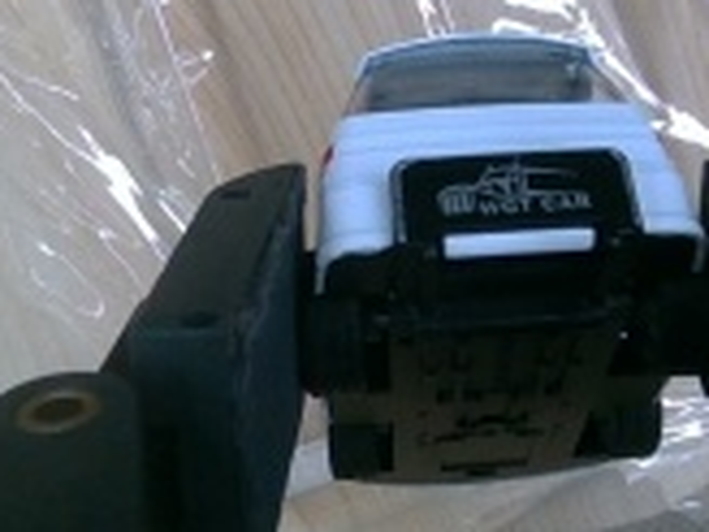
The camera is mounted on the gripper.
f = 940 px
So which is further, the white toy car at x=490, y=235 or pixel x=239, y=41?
Pixel x=239, y=41.
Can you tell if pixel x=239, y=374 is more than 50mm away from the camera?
Yes.
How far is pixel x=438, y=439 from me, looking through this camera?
11.1cm.
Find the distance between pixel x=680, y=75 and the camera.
27.7cm.
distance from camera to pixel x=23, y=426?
6.7cm.
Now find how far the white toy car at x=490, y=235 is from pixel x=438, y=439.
3.1cm.
